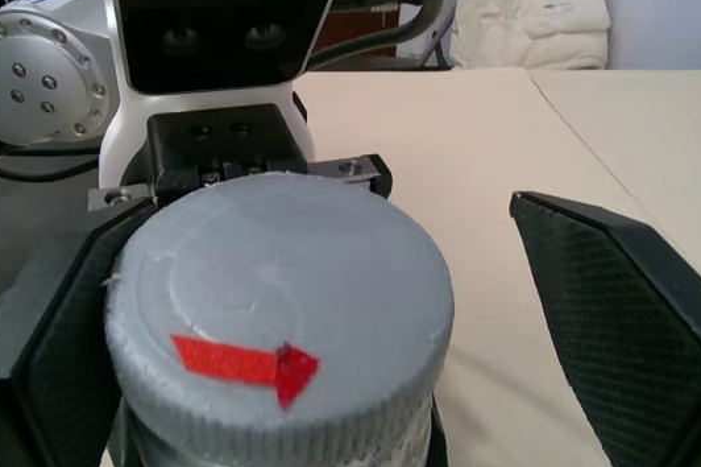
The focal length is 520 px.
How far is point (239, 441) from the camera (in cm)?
5.6
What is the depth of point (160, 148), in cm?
12.3
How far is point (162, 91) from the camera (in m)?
0.125
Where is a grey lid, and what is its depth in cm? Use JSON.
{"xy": [261, 261], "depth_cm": 7.0}
